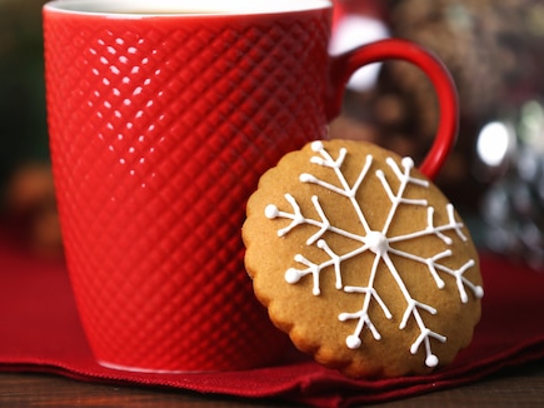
width of the gingerbread cookie near (x=363, y=260): 3 inches
